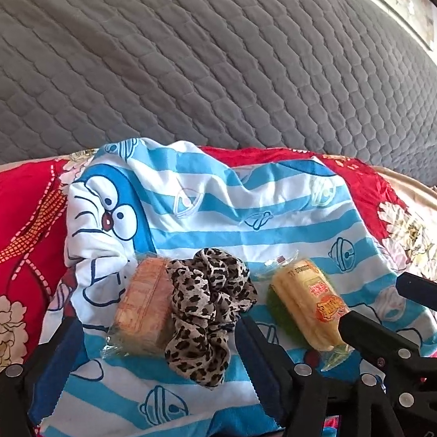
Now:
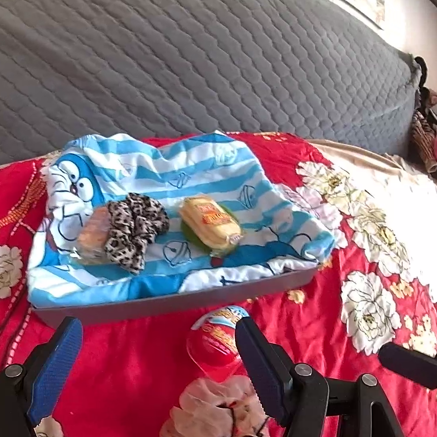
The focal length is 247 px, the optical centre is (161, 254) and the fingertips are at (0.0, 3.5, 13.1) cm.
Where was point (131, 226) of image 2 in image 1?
[212, 317]
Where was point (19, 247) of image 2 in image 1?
[23, 303]
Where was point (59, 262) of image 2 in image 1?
[86, 353]
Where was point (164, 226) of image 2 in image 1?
[252, 306]
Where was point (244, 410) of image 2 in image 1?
out of view
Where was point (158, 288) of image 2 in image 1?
[250, 429]
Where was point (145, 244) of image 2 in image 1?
[227, 343]
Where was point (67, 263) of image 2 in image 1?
[98, 357]
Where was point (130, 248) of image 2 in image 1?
[208, 356]
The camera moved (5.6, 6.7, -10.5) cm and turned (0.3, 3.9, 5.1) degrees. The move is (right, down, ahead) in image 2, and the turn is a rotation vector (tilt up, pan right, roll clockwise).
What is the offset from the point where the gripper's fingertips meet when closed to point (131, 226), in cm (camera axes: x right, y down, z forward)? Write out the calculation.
Match in image 1: (212, 317)
Lens distortion: small
Corrected for the turn = (212, 317) rotated by (-0.3, -3.9, -5.1) degrees = (200, 314)
Disparity in y = 314 − 226 = 88 px
Pixels from centre = 314 − 254 = 60 px
Depth = (focal length × move down − pixels from centre × move ahead) ÷ disparity = (247 × 6.7 − 60 × (-10.5)) ÷ 88 = (1654.9 − (-630)) ÷ 88 = 2284.9 ÷ 88 = 26.0 cm
Right of the camera = (x − centre x) × depth ÷ focal length = (131 − 161) × 26.0 ÷ 247 = -3.2 cm
Down from the camera = (y − centre y) × depth ÷ focal length = (226 − 254) × 26.0 ÷ 247 = -2.9 cm
Offset = (right, down, depth) − fingertips = (-3.2, -2.9, 26.0) − (0.0, 3.5, 13.1) = (-3.2, -6.4, 12.9) cm
Would the fingertips close on that exact spot? no
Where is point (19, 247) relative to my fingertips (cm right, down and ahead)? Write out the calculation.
Match in image 1: (23, 303)
Lens distortion: too large to triangulate
Estimated depth ≈ 29.1 cm
Right of the camera ≈ -19.0 cm
Down from the camera ≈ -0.9 cm
Offset = (right, down, depth) − fingertips = (-19.0, -0.9, 29.1) − (0.0, 3.5, 13.1) = (-19.0, -4.4, 16.0) cm
Would the fingertips close on that exact spot? no
